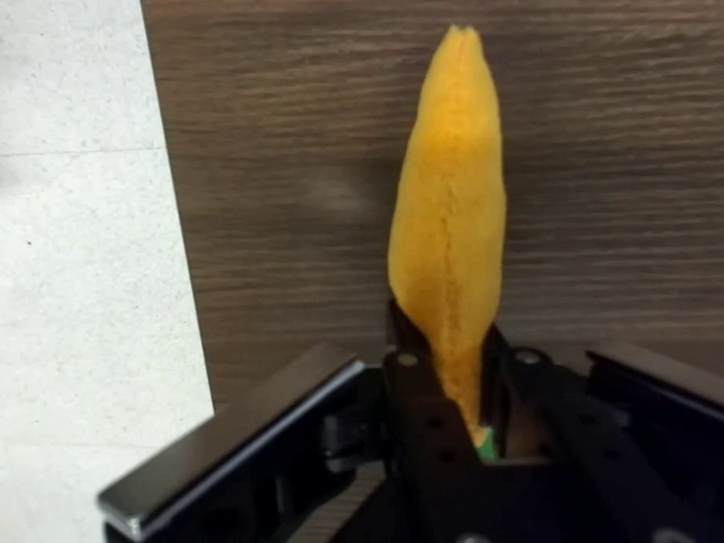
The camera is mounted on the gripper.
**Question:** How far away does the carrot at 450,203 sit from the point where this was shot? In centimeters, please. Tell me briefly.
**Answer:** Depth: 13.9 centimeters.

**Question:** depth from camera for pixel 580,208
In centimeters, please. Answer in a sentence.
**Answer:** I'd say 16.7 centimeters.

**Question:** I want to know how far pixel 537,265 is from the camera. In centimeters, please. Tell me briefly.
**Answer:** 17.6 centimeters from the camera.

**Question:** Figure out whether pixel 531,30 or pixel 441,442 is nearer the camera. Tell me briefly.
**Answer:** pixel 441,442

